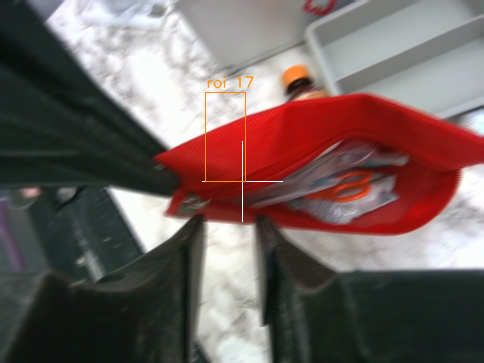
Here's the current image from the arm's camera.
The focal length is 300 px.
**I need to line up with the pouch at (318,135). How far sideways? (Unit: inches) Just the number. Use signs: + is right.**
1.6

